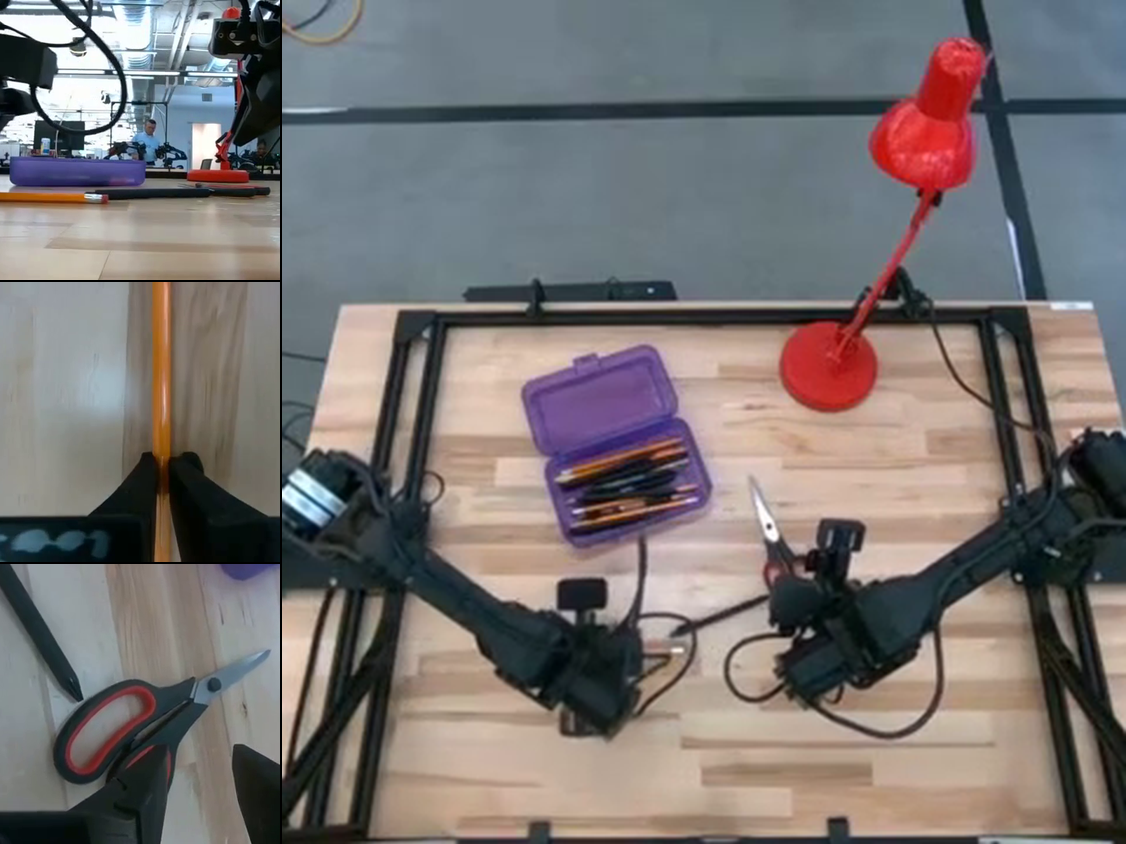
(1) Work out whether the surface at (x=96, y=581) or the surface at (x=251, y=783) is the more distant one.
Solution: Farther: the surface at (x=96, y=581)
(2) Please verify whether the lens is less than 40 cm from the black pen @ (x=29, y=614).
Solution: Yes.
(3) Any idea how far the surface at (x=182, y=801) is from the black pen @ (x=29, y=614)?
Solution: 14.4 cm or so.
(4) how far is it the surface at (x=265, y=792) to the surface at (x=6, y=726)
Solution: That's roughly 12.2 cm.
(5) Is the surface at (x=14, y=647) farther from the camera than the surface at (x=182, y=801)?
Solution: No.
